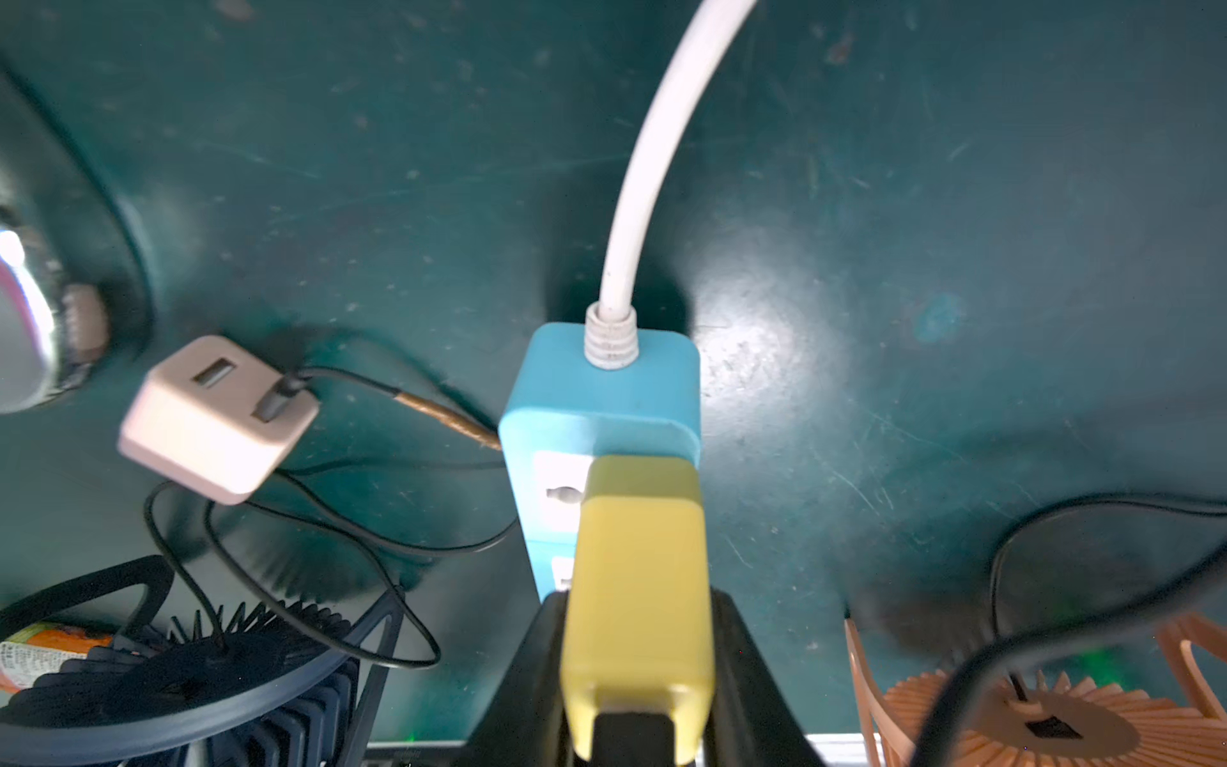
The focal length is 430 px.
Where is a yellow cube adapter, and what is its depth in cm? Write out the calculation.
Pixel: (636, 635)
Edge pixels: (567, 605), (710, 613)
Size in pixels = √((710 - 567)² + (613 - 605)²) = 143 px
Physical size ≈ 2.5 cm
Distance from the camera = focal length × physical size / size in pixels = 430 × 2.5 / 143 = 7.5 cm
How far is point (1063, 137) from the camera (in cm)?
9.8
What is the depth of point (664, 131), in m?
0.088
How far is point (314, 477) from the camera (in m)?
0.193
